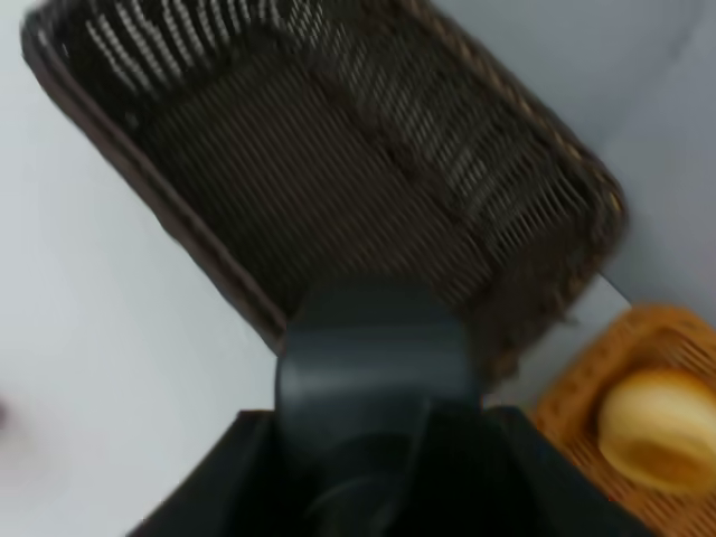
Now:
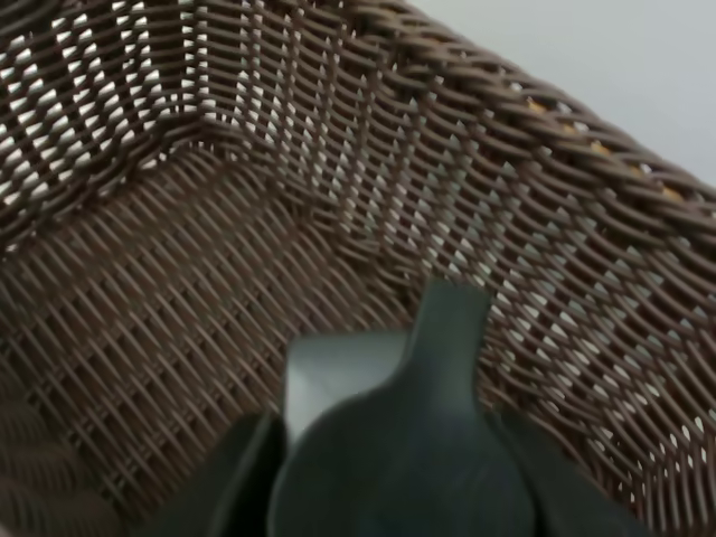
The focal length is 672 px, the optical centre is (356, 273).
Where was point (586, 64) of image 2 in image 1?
out of view
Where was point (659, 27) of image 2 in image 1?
out of view
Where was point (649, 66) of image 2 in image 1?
out of view
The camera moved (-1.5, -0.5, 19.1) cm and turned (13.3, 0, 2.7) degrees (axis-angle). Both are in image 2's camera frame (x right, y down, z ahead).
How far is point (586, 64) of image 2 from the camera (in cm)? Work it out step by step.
Match in image 1: out of view, so can't triangulate
Depth by eye: about 36.5 cm
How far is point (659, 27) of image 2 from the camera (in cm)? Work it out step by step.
Match in image 1: out of view, so can't triangulate
Depth by eye: about 34.6 cm
